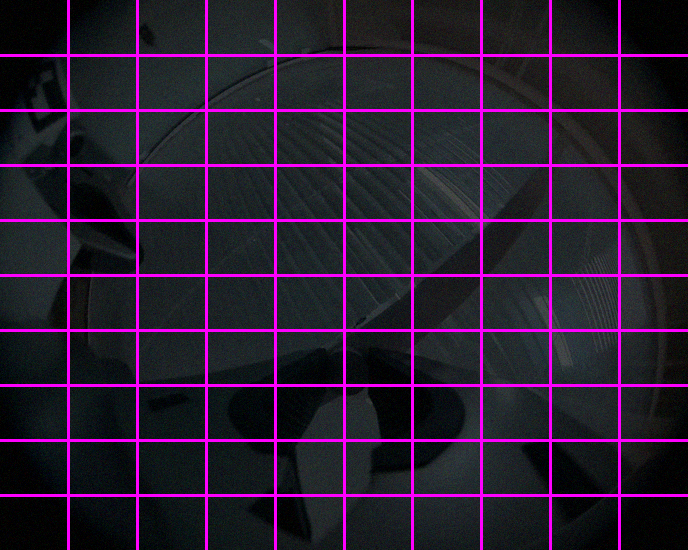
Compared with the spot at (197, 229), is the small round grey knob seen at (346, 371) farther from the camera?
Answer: no
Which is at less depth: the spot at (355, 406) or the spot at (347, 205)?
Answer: the spot at (355, 406)
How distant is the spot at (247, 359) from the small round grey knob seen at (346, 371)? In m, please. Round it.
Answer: 0.11 m
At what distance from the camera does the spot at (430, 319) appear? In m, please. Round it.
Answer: 0.11 m
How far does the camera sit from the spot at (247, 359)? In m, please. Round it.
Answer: 0.14 m
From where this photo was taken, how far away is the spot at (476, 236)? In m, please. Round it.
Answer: 0.12 m
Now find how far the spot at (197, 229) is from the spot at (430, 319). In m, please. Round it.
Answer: 0.32 m
